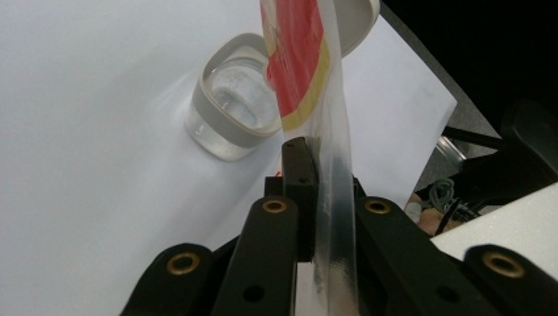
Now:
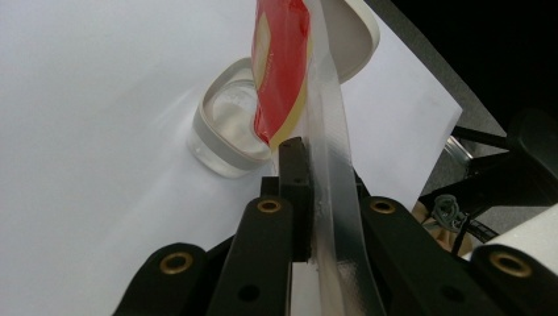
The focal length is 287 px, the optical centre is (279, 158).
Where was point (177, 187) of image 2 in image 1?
[174, 170]
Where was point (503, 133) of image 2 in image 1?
[495, 134]
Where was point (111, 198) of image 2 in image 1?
[107, 179]
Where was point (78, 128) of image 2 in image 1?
[74, 108]
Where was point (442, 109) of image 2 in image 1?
[437, 101]
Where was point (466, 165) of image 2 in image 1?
[459, 165]
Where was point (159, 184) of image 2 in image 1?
[157, 167]
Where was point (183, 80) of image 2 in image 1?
[182, 64]
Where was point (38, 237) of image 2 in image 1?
[32, 217]
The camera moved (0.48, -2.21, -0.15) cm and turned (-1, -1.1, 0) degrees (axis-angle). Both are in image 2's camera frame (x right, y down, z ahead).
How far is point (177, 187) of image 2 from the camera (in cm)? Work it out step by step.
In image 1: (174, 170)
Lens distortion: small
With the camera's turn undone = (174, 170) rotated by (1, 1.1, 0) degrees = (180, 165)
Disparity in y = 165 - 187 = -22 px
Pixels from centre = 165 - 158 = 7 px
Depth = (focal length * move down - pixels from centre * move ahead) / disparity = (287 * (-2.21) - 7 * (-0.15)) / (-22) = (-634.27 - (-1.05)) / (-22) = -633.22 / (-22) = 28.8 cm
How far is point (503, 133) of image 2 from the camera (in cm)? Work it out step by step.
In image 1: (495, 134)
Lens distortion: small
With the camera's turn undone = (495, 134) rotated by (1, 1.1, 0) degrees = (504, 129)
Disparity in y = 129 - 133 = -4 px, too small to triangulate
Depth by eye: about 146.3 cm
